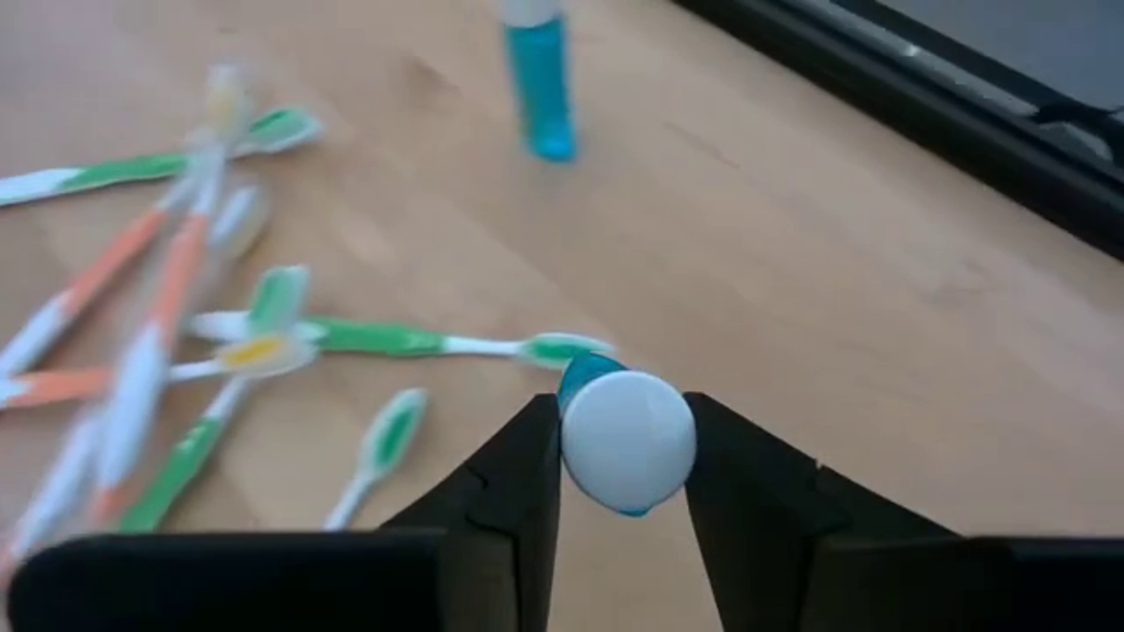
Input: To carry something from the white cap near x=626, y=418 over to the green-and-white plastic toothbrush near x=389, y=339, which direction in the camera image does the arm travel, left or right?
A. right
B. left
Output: B.
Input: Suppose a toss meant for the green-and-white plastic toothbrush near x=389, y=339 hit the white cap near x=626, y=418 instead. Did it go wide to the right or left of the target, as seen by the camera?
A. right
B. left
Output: A.
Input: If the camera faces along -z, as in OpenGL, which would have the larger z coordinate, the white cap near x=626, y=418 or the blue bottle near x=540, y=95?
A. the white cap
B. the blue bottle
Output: A.
